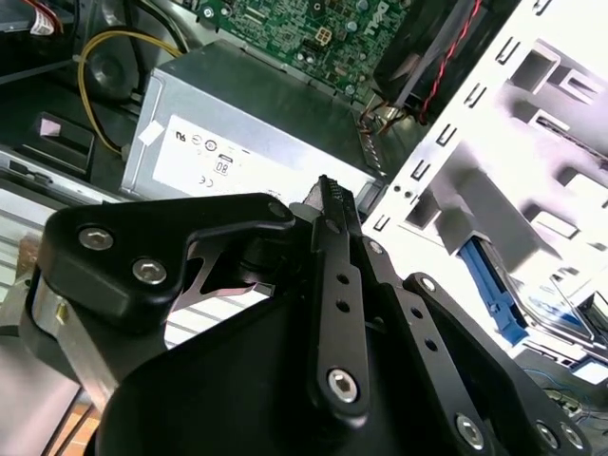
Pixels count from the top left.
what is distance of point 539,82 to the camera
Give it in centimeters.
Approximately 29.1 cm.
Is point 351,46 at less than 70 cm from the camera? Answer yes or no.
yes
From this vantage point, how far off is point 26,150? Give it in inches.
Point 26,150 sits about 8.4 in away.
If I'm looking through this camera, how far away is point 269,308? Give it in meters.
About 0.085 m from the camera.
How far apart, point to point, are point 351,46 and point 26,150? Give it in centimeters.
24.2 cm or so.
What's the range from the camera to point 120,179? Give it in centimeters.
The camera is 24.5 cm from point 120,179.
